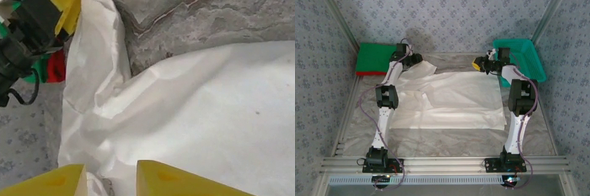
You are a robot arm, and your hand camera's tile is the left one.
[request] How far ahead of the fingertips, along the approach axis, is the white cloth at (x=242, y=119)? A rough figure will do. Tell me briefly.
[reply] About 0.11 m along the axis.
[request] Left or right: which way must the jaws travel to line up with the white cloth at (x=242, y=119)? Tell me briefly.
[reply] Right, judging by the image.
